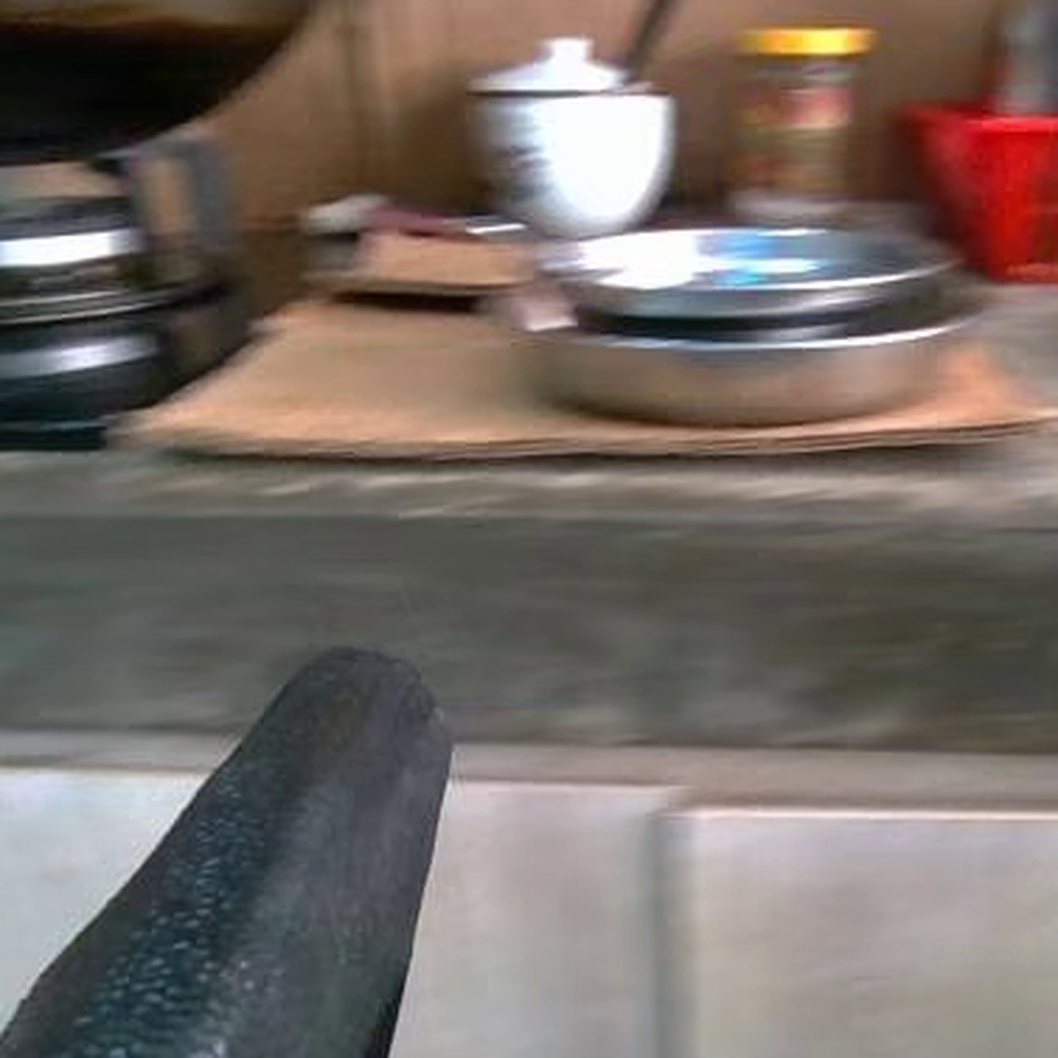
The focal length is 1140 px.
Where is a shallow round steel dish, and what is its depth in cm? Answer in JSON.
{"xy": [876, 363], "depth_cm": 32.3}
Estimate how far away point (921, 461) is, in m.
0.329
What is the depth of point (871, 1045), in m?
0.380
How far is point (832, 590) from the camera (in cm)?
30.5
